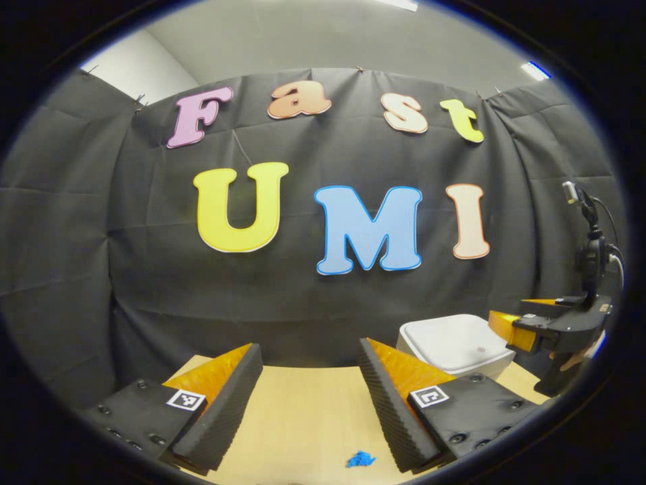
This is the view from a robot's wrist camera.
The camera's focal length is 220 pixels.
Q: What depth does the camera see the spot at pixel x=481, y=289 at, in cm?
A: 79.1 cm
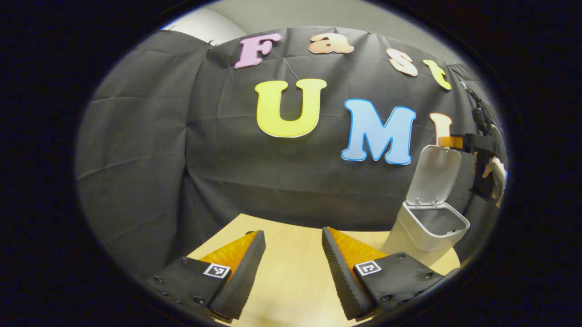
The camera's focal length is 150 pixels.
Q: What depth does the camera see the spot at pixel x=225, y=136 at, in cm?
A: 78.1 cm
